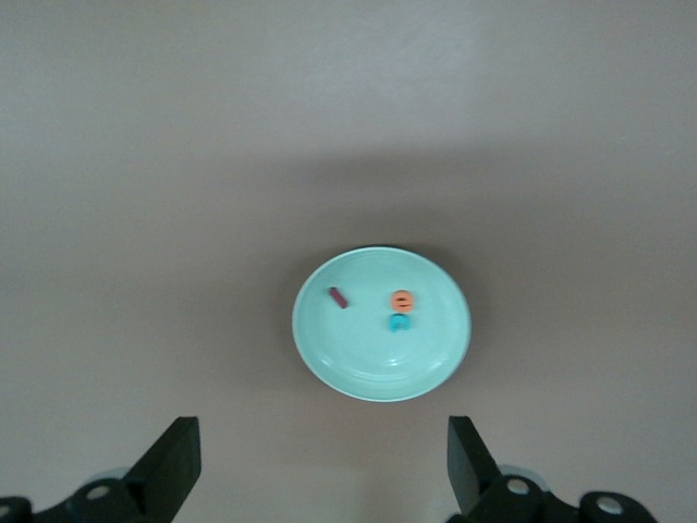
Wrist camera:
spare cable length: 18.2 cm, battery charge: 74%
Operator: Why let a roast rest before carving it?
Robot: So it keeps its juices
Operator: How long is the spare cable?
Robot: 18.2 cm
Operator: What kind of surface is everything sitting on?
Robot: A plain, smooth greyish surface
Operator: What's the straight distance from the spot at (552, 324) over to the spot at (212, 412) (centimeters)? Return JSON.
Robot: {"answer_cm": 44.7}
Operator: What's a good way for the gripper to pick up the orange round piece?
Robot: Pinch its sides gently
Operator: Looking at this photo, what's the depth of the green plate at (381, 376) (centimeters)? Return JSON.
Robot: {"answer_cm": 51.4}
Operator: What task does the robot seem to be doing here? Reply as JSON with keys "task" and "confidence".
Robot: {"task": "picking or placing small items on a plate", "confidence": "medium"}
